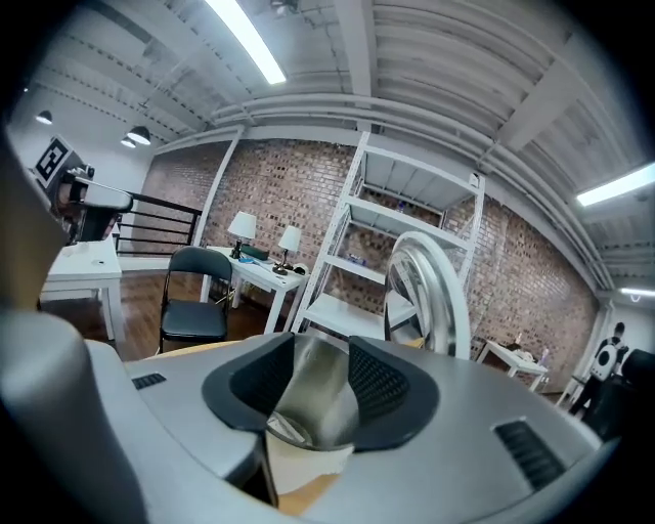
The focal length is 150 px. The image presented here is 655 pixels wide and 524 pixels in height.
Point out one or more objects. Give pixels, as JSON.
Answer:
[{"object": "white scrap", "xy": [303, 467]}, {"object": "upright round lid", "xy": [428, 297]}, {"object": "pot", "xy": [317, 399]}]

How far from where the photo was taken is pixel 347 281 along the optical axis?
1.59 metres

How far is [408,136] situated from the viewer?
1.39 metres

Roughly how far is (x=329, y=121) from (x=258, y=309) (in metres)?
2.59

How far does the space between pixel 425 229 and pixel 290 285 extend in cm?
96.3

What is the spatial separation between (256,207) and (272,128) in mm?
1273

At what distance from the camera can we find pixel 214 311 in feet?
3.03

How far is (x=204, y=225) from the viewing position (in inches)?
78.99

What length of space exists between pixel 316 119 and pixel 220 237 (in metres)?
2.13

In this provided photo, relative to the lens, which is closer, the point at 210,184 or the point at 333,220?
the point at 333,220

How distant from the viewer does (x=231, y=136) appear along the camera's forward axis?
202.1 centimetres

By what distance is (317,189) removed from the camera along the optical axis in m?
1.67

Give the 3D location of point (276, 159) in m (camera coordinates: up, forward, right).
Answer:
(1.362, 1.805, -0.627)

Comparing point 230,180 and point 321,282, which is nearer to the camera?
point 321,282

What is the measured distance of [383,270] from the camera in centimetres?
150.5

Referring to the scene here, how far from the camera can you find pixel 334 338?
153.7 centimetres

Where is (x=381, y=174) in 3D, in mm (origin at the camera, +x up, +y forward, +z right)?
(740, 1177, 491)
